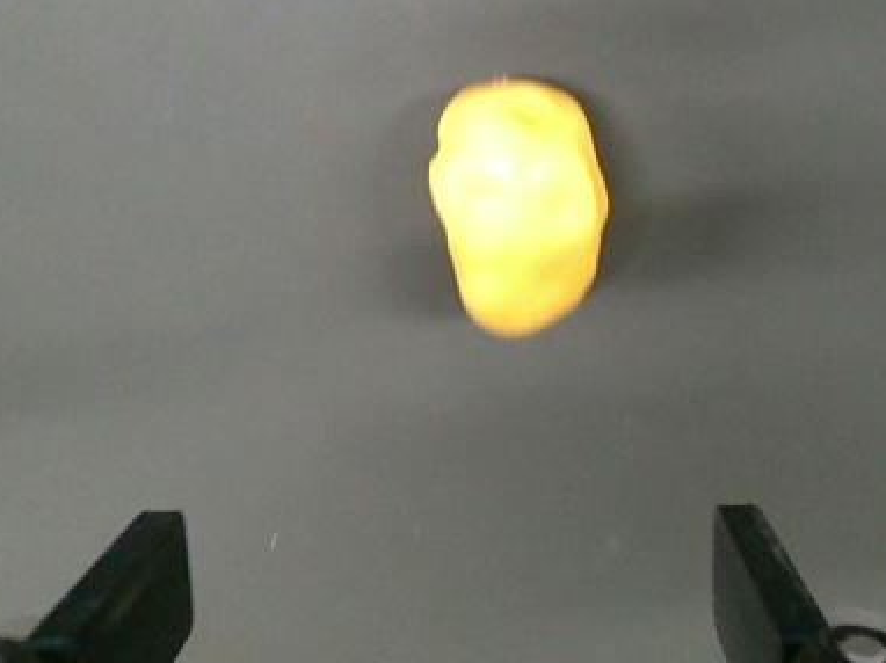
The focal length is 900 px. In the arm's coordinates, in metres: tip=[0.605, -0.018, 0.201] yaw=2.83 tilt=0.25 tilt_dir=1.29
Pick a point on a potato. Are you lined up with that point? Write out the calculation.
Potato: at (518, 205)
Spot straight below the gripper: (476, 255)
Gap right in the image ≈ 0.015 m
Gap up in the image ≈ 0.019 m
Image right, in the arm's axes = (cos(yaw), sin(yaw)) = (cos(2.83), sin(2.83)) = (-0.952, 0.307)
Image up, in the arm's axes = (-sin(yaw), cos(yaw)) = (-0.307, -0.952)
Move = gap right × image right + gap up × image up = 0.015 × (-0.952, 0.307) + 0.019 × (-0.307, -0.952) = (-0.020, -0.013) m
New position = tip + move = (0.605, -0.018) + (-0.020, -0.013) = (0.585, -0.031) m
Distance to move = √((-0.020)² + (-0.013)²) = 0.024 m
Lined up (within 0.02 m)? 0.024 ≥ 0.02, so no
